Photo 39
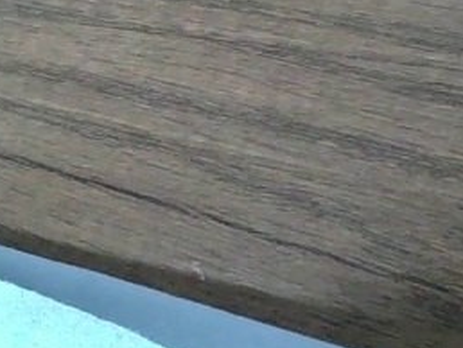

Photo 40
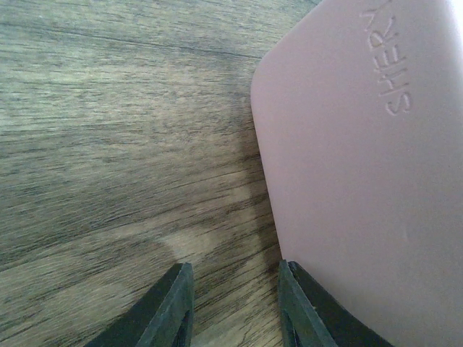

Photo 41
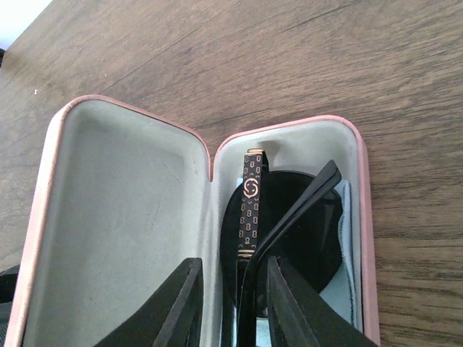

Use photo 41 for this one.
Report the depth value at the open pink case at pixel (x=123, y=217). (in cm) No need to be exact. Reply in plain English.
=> Its depth is about 11 centimeters.
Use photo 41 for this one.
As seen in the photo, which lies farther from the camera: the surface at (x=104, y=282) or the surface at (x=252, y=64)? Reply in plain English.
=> The surface at (x=252, y=64) is farther.
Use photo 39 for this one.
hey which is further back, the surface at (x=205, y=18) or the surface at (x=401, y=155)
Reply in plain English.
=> It would be the surface at (x=205, y=18).
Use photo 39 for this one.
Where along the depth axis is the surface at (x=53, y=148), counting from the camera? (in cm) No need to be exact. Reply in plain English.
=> The surface at (x=53, y=148) sits about 16 centimeters away.
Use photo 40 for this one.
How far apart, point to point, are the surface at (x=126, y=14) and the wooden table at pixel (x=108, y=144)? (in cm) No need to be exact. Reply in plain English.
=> approx 5 centimeters
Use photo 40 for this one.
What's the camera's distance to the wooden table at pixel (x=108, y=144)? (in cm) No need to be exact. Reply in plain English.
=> I'd say 9 centimeters.
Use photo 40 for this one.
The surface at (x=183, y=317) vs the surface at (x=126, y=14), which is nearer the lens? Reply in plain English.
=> The surface at (x=183, y=317) sits closer.
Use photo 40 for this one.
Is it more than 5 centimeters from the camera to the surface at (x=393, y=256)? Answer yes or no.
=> Yes
